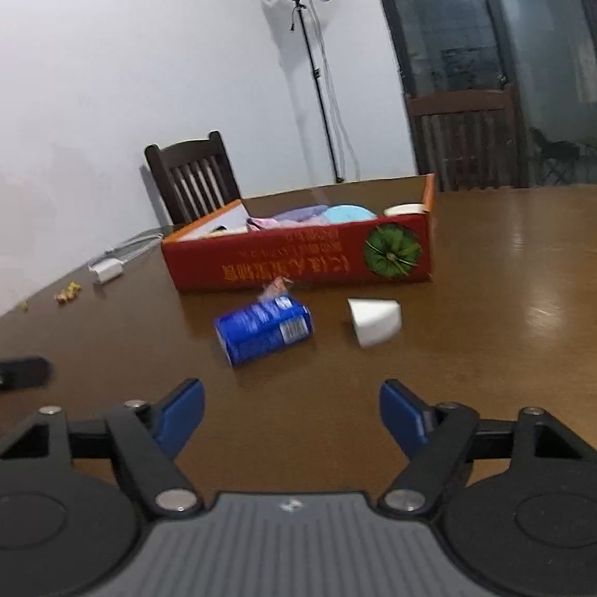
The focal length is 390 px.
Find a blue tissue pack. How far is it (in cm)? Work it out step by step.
Position in the image: (264, 330)
Opposite edges: (220, 343), (307, 309)
Apparent size = √((307 - 220)² + (343 - 309)²) = 93 px
Physical size ≈ 7.5 cm
Distance = focal length × physical size / apparent size = 390 × 7.5 / 93 = 31.5 cm
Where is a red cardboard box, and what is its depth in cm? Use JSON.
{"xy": [292, 260], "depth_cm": 41.0}
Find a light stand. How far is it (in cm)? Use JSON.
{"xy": [318, 74], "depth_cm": 165.6}
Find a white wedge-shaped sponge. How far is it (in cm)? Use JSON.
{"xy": [376, 320], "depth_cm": 29.5}
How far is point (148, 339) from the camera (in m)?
0.396
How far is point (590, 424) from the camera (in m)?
0.163
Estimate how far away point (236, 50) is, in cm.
145.8
